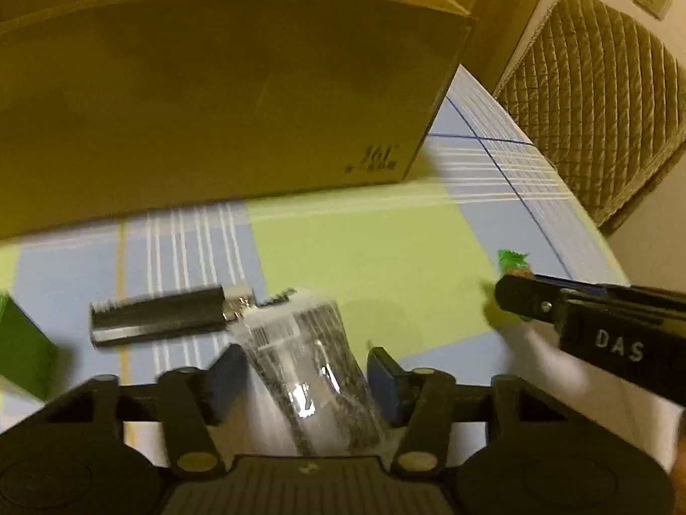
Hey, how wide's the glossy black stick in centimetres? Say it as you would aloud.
two centimetres
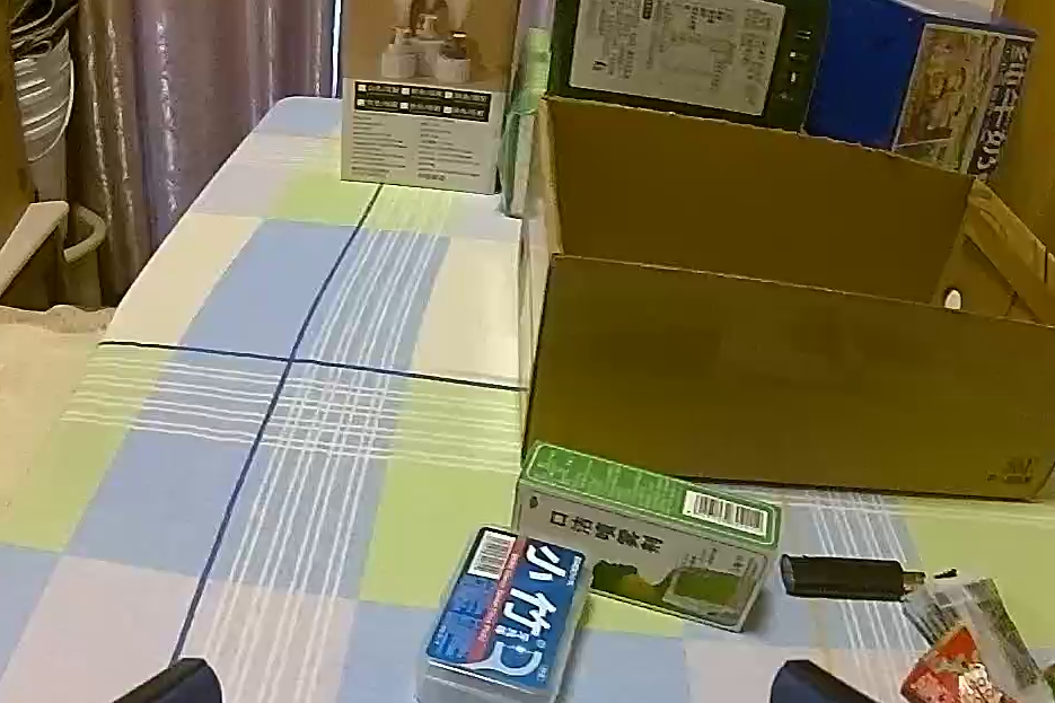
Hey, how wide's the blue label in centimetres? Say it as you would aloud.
five centimetres
